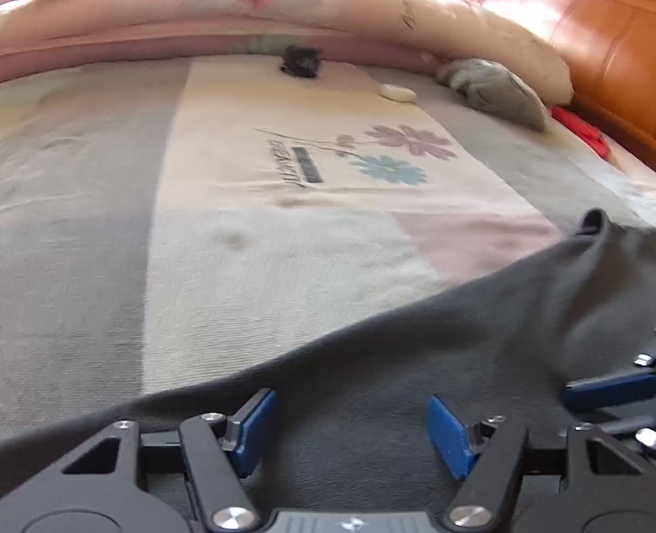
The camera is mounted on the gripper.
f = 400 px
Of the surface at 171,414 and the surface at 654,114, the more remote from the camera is the surface at 654,114.
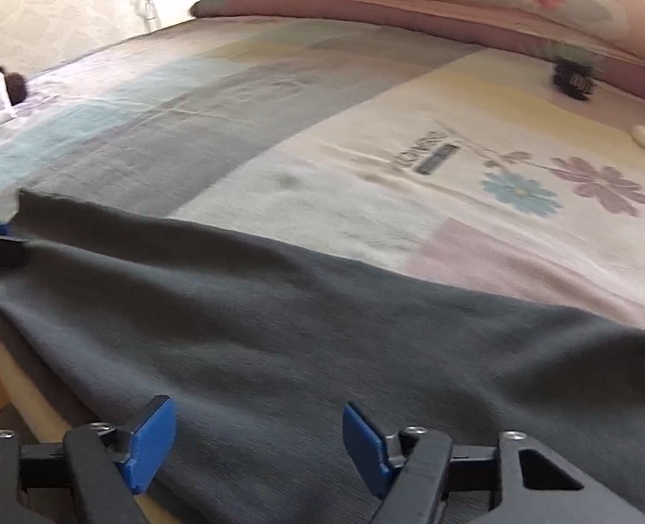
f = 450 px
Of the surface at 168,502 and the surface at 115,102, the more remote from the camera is the surface at 115,102.
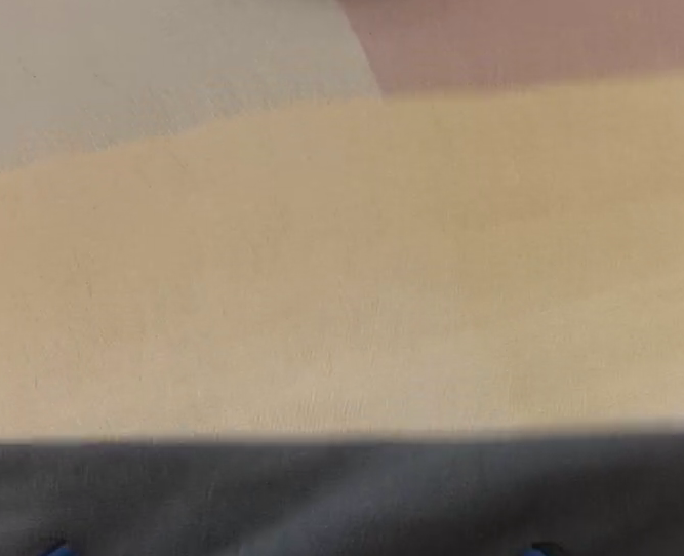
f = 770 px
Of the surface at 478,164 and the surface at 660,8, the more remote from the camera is the surface at 660,8.
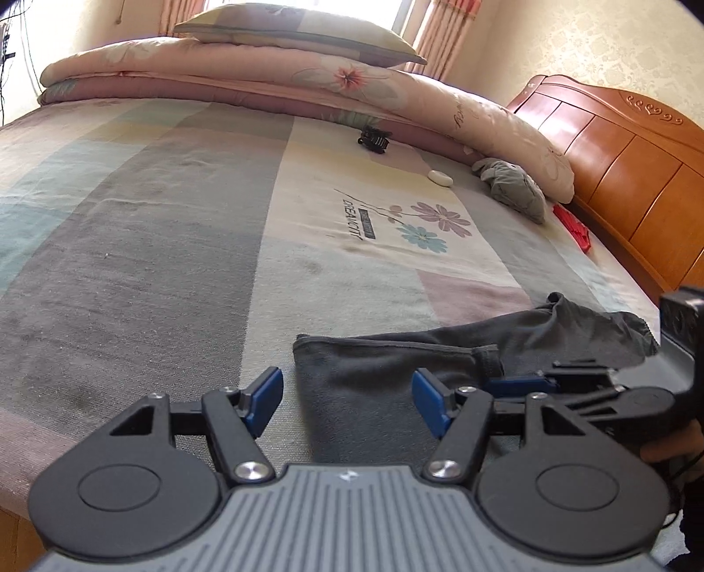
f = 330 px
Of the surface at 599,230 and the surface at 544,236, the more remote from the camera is the surface at 599,230.
